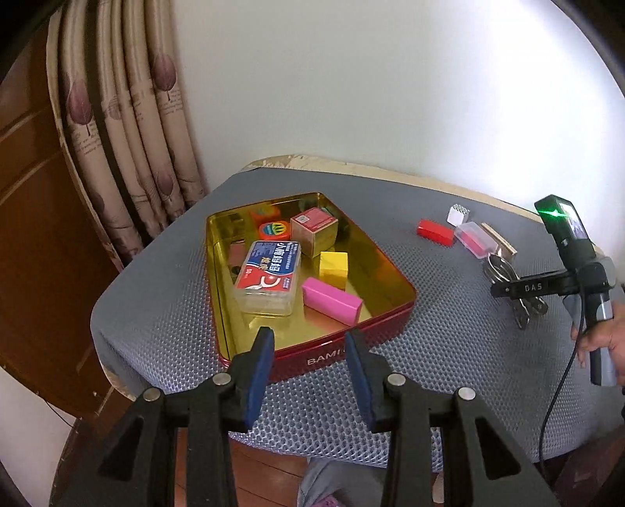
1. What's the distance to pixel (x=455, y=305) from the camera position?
0.266 m
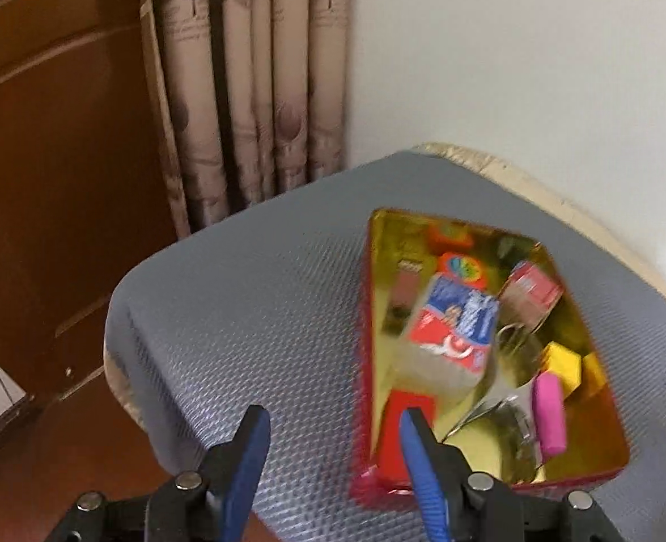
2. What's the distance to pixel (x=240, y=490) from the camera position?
0.074 m
